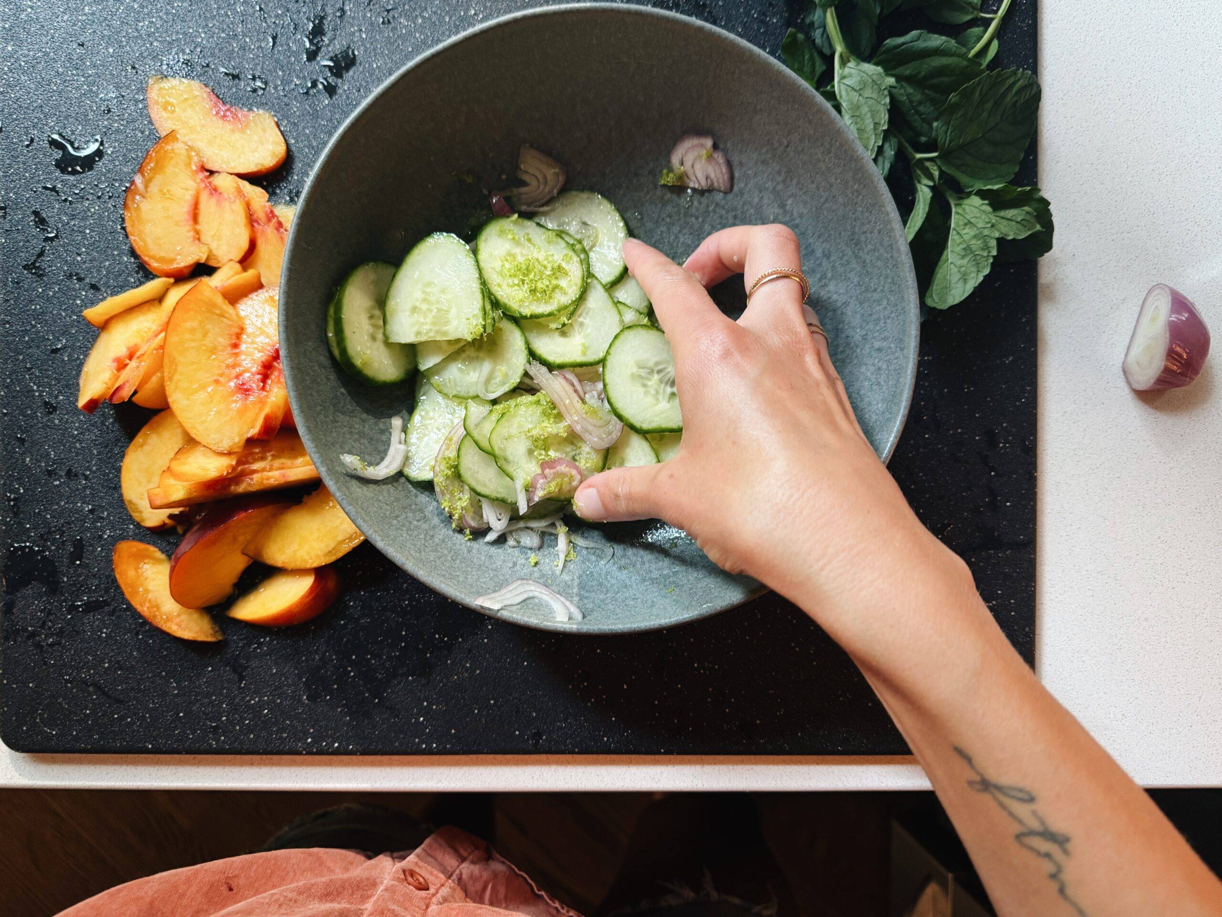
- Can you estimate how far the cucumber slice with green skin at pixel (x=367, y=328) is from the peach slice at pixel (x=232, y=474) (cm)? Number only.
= 7.7
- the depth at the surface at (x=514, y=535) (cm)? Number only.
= 35.4
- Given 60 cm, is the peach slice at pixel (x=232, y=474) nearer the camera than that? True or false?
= true
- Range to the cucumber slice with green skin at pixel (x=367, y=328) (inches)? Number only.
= 13.5
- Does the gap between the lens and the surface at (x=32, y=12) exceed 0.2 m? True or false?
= true
